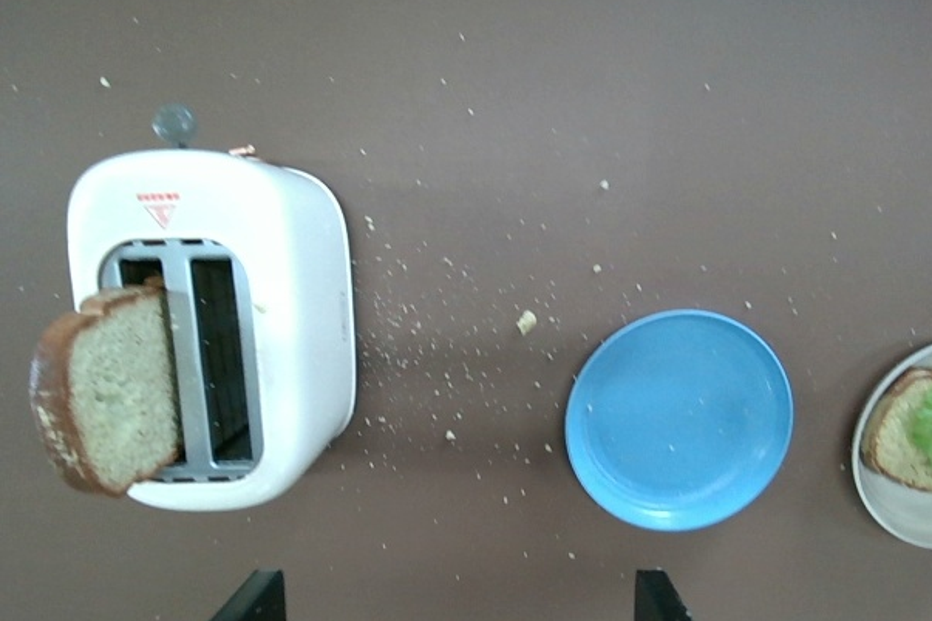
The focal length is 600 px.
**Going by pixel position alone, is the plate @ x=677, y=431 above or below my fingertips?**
The plate @ x=677, y=431 appears above the fingertips in the shot.

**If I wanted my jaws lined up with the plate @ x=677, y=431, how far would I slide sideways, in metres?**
That's 0.168m right.

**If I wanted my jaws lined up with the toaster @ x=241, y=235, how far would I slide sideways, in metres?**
That's 0.137m left.

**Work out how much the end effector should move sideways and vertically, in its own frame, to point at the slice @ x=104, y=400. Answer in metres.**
You'd move 0.196m left and 0.027m up.

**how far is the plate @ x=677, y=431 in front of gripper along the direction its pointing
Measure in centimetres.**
It's 36.8cm.

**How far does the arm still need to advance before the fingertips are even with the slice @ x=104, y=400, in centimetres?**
14.7cm or so.

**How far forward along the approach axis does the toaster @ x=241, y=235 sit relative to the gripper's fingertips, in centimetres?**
About 18.6cm, forward only.

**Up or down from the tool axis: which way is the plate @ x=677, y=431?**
It's down.

